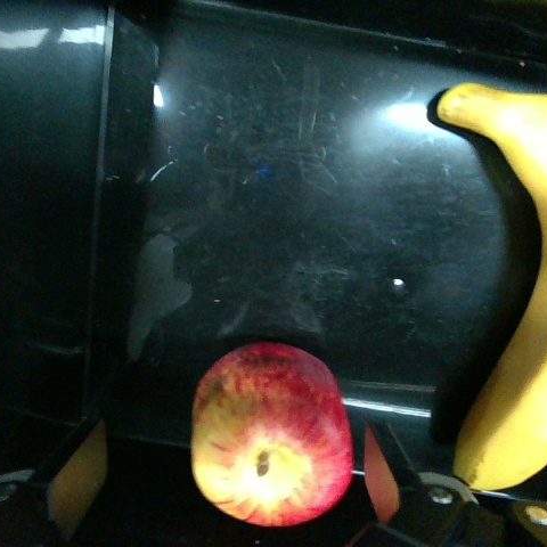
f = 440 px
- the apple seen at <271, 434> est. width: 6.3 cm
